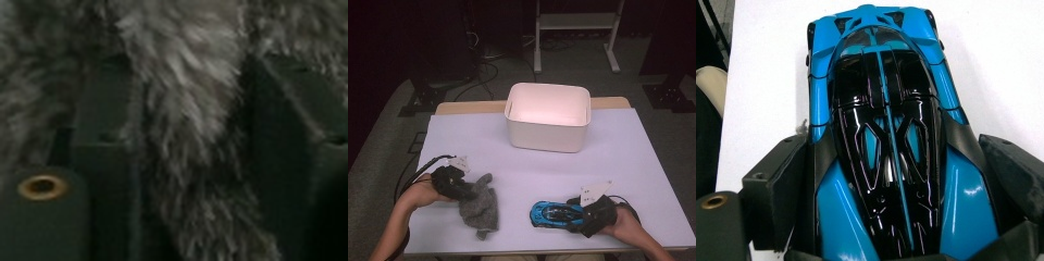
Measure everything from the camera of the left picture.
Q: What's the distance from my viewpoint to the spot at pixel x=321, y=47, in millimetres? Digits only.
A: 109
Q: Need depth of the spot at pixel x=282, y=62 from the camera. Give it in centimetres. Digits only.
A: 9.8
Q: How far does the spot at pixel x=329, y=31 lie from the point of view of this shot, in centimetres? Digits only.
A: 10.8
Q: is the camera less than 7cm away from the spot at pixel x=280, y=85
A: No
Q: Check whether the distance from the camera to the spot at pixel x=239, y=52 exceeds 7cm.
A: Yes
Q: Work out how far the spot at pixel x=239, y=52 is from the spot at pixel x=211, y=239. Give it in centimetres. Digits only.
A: 3.3
